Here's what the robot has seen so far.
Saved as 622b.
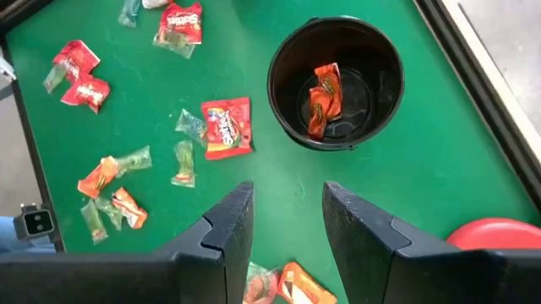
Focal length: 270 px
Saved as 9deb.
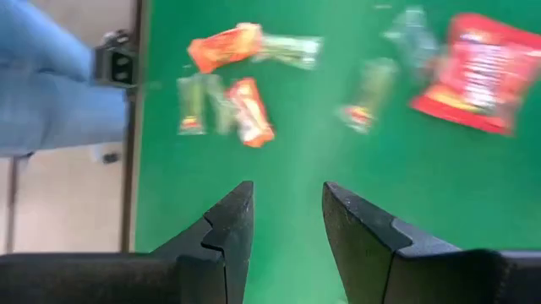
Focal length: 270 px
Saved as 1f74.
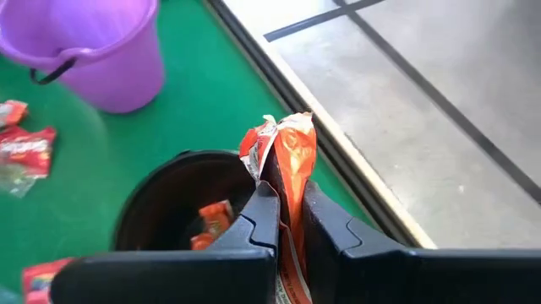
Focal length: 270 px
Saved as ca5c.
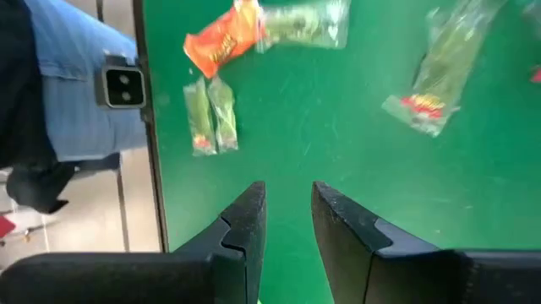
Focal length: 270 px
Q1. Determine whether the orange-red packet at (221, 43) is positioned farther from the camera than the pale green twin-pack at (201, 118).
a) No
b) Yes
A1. a)

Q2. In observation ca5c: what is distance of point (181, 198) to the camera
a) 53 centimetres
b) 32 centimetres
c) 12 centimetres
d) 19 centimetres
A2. b)

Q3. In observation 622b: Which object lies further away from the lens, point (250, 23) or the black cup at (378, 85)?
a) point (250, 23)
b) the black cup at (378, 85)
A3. a)

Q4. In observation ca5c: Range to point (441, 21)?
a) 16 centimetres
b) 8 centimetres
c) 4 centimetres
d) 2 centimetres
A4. a)

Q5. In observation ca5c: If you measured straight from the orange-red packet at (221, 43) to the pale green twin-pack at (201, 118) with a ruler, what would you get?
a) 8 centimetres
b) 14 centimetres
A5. a)

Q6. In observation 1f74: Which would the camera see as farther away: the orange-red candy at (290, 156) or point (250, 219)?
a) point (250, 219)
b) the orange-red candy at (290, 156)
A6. b)

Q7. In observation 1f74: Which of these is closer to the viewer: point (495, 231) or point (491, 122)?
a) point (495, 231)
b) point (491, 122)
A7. a)

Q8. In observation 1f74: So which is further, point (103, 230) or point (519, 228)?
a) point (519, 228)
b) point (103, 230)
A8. a)

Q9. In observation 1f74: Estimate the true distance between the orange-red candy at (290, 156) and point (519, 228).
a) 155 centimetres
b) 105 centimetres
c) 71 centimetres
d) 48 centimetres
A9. a)

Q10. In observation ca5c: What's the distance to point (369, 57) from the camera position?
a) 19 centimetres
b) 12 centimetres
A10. a)

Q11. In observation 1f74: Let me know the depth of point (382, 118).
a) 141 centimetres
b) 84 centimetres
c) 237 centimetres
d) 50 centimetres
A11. a)

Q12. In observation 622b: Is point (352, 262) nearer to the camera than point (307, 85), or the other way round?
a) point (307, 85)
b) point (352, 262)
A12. b)

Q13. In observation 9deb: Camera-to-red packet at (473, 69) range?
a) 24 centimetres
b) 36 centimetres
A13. a)

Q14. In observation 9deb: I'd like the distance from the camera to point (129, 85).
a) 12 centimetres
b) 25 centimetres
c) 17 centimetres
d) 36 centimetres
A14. d)

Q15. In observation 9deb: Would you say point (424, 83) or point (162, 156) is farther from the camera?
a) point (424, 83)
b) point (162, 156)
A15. b)

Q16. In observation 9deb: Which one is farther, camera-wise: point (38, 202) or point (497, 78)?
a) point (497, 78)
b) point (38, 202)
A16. b)

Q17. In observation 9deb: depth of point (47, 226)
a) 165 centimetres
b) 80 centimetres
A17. a)

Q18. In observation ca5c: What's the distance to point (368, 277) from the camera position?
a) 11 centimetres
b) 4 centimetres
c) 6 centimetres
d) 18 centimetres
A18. c)

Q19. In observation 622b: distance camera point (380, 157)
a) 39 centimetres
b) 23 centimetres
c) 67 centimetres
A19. a)

